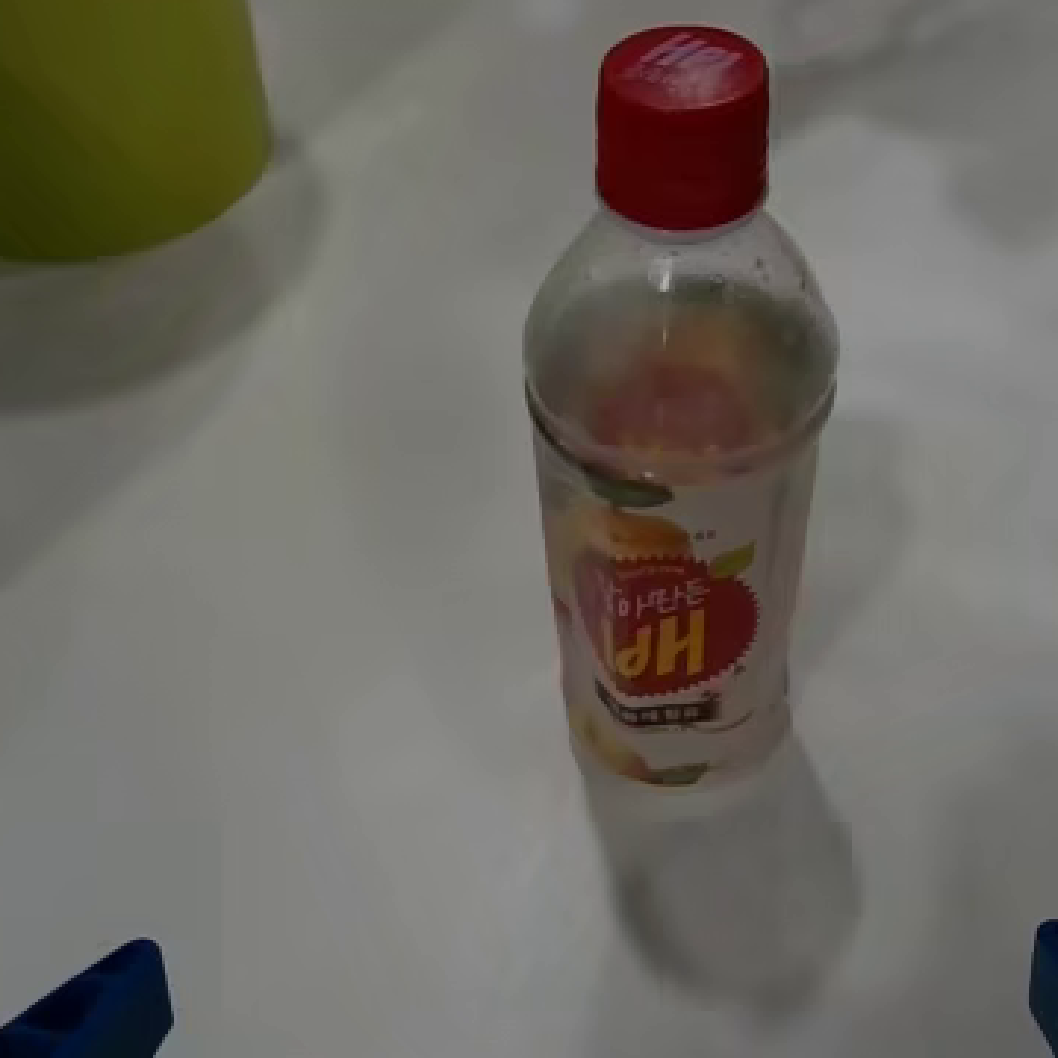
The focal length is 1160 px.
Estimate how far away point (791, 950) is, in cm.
32.0
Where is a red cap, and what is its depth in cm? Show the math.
Pixel: (679, 125)
Edge pixels: (682, 27), (682, 231)
Span in the image = 231 - 27 = 204 px
True span ≈ 3.5 cm
Depth = focal length * true span / span in the image = 1160 * 3.5 / 204 = 19.9 cm
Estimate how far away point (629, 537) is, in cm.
25.3
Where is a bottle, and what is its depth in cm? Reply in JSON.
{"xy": [679, 431], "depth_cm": 22.9}
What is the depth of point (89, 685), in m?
0.378
